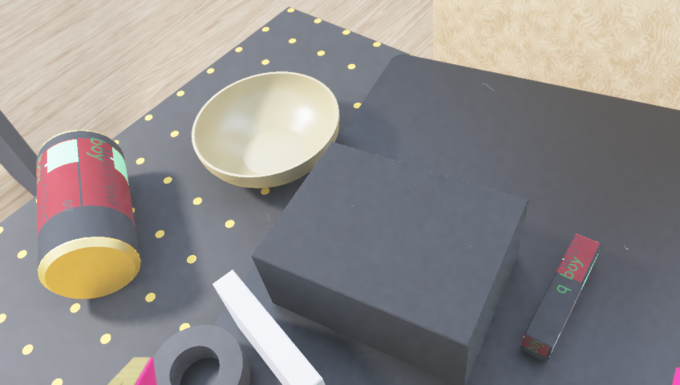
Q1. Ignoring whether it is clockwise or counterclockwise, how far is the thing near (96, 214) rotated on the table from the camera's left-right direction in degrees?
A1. 70

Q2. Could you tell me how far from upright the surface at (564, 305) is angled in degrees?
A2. 90

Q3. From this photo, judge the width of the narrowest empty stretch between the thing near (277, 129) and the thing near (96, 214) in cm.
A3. 5.9

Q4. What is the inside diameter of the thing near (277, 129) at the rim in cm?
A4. 11.7

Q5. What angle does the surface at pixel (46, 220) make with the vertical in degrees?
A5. 60

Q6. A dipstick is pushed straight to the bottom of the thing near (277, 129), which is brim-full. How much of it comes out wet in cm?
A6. 3.7

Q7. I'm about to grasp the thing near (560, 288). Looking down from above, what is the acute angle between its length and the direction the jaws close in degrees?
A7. 57

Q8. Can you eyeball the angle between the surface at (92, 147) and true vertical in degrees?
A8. 53

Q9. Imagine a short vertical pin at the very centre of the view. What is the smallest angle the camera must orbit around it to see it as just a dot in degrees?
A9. 40

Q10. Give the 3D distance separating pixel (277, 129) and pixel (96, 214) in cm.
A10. 17.4

